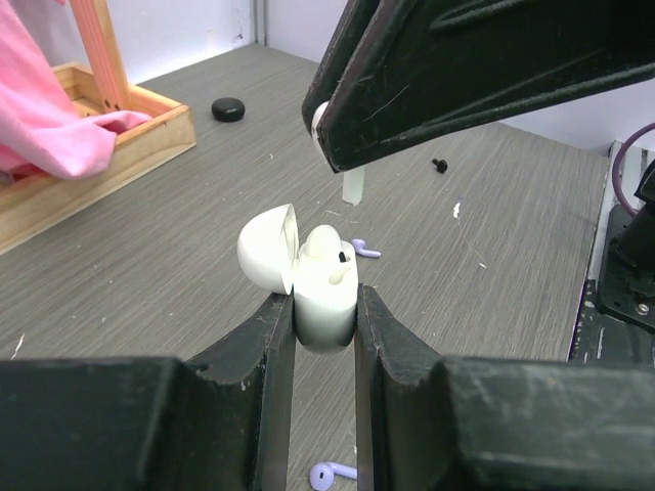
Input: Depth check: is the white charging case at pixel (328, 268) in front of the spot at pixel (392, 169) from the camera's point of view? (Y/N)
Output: Y
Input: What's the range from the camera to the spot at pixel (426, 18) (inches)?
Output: 3.2 in from the camera.
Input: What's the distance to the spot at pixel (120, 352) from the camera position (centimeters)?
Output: It's 31.2 cm away.
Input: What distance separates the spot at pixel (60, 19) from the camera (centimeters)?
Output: Roughly 55.2 cm from the viewpoint.
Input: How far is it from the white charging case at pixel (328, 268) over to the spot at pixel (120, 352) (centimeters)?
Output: Around 25.7 cm.
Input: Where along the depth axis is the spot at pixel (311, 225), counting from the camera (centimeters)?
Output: Its depth is about 43.9 cm.
